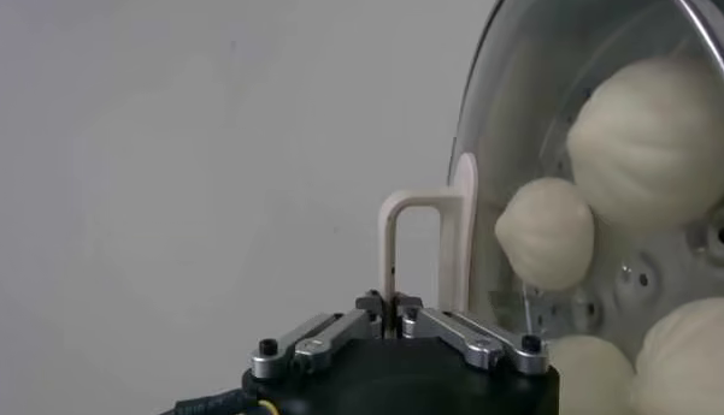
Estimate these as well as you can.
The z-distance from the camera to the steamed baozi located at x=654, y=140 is 16.4 centimeters.
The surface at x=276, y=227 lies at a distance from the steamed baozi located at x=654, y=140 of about 44.1 centimeters.
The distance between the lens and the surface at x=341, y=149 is 50.8 centimeters.
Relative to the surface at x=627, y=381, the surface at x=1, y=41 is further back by 28.3 centimeters.
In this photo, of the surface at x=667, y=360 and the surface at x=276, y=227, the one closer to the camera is the surface at x=667, y=360.
